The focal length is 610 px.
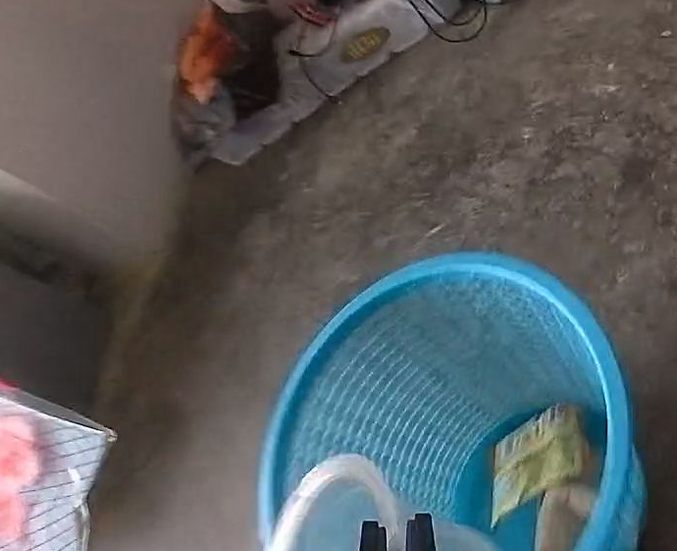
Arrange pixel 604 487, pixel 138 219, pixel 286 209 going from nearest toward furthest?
pixel 604 487
pixel 286 209
pixel 138 219

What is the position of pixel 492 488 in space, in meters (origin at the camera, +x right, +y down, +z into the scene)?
(0.128, 0.175, 0.468)

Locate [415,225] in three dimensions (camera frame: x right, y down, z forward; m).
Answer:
(0.091, -0.061, 0.721)

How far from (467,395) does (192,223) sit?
31.13 inches

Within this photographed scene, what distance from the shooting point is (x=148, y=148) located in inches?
47.39

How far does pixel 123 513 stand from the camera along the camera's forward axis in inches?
34.97

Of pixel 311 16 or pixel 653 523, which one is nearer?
pixel 653 523

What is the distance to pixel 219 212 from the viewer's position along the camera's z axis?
1076 millimetres

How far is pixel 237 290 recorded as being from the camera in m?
0.92

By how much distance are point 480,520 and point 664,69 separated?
1.718ft

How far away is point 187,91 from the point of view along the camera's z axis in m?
0.96

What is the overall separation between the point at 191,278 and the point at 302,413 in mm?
682

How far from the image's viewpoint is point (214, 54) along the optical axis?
91.3cm

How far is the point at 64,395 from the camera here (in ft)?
3.58

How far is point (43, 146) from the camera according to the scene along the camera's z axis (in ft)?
3.40

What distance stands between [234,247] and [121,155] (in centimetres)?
37.9

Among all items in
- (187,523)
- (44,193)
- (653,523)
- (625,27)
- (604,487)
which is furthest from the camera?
(44,193)

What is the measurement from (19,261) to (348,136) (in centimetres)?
72.0

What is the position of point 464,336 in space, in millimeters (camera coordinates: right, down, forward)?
(88, 42, 415)

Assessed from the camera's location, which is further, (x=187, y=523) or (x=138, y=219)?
(x=138, y=219)

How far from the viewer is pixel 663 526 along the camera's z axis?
0.38 m

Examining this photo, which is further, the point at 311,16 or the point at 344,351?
the point at 311,16

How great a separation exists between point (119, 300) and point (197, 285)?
1.027 feet
